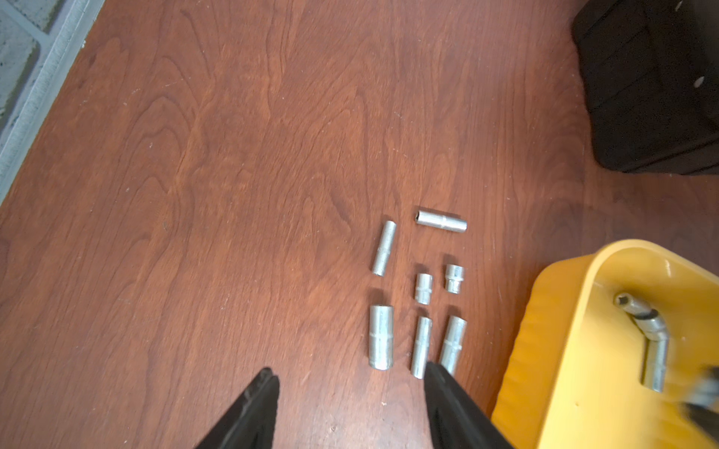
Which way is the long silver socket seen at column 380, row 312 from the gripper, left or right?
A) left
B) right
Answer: B)
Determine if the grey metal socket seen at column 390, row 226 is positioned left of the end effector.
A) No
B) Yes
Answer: A)
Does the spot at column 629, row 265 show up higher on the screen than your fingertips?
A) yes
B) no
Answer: A)
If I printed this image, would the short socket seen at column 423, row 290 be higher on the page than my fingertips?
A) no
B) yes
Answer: B)
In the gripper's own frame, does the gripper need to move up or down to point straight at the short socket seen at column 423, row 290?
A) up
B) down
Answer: B)
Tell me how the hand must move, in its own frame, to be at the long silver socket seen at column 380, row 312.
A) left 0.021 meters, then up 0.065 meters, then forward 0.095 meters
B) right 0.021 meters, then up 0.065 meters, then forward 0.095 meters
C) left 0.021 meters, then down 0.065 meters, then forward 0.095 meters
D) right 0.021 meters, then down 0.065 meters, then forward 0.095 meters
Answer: D)
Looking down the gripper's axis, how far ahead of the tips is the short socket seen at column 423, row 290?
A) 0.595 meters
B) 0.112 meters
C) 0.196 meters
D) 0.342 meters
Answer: B)
